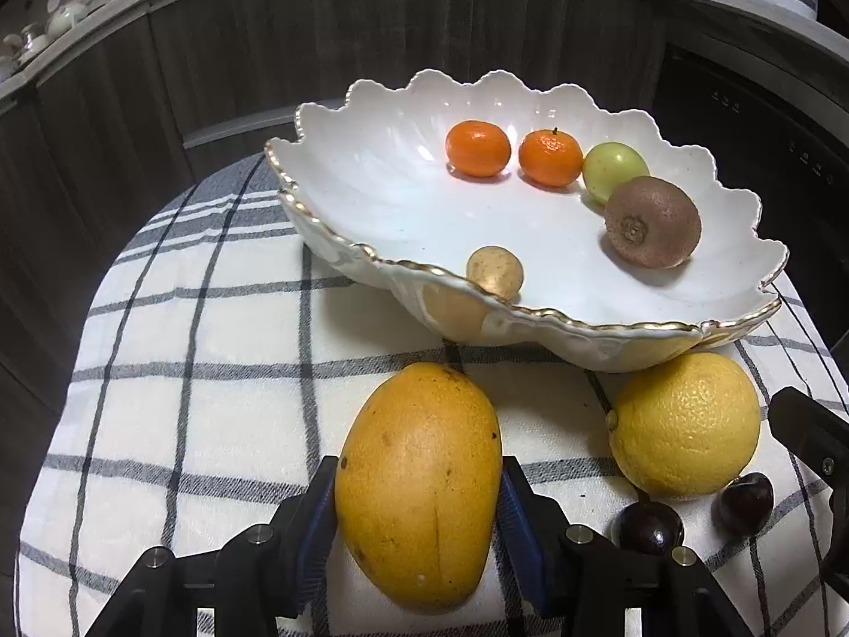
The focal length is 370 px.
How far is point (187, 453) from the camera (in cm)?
12.6
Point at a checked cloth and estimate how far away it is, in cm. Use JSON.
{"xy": [202, 418], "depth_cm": 13.6}
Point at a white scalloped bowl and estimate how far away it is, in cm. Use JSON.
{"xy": [398, 226], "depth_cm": 19.5}
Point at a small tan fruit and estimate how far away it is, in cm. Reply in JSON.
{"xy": [494, 269], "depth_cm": 14.7}
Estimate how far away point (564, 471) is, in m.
0.126
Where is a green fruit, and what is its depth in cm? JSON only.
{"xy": [614, 169], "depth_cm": 17.9}
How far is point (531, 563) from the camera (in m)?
0.071
